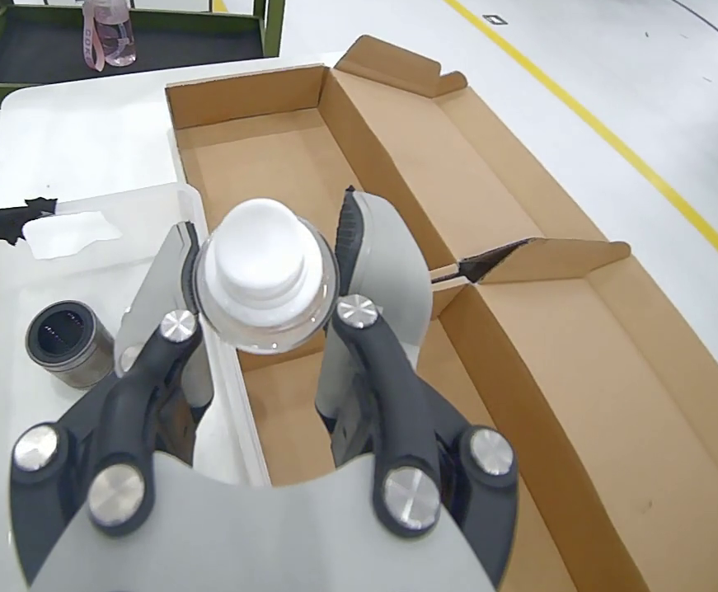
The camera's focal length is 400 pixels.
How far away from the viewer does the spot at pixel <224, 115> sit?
0.47 meters

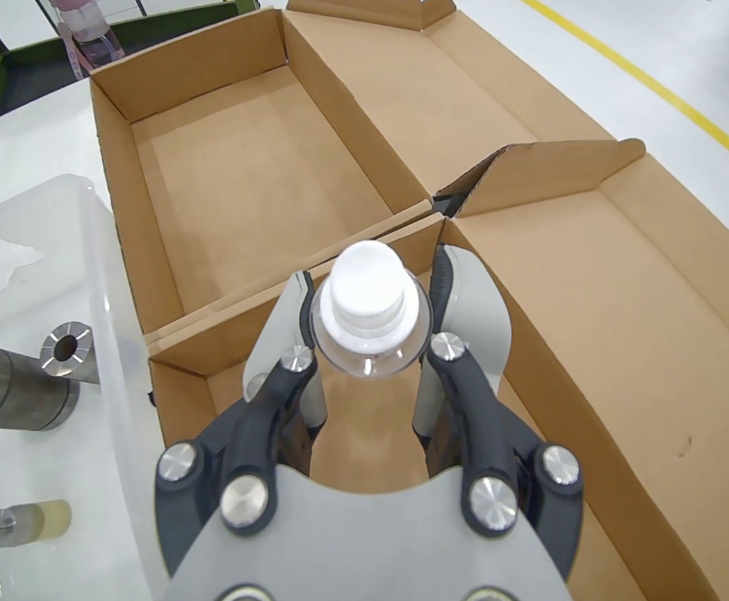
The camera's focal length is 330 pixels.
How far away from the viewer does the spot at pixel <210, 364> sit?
0.25 meters

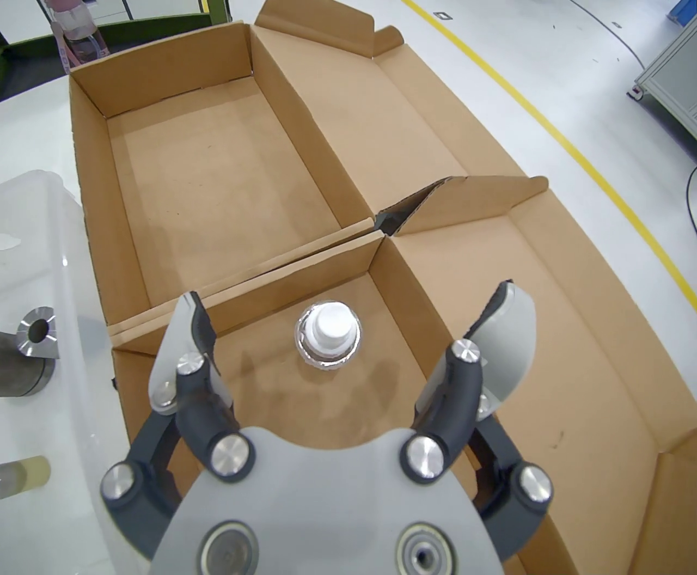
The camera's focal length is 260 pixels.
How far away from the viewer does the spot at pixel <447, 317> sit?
0.19 meters

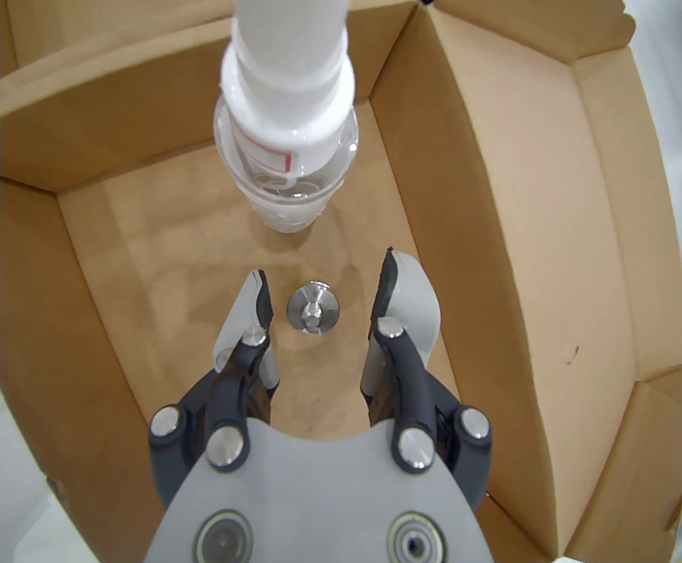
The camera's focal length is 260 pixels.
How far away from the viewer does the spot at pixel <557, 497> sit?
0.13 meters

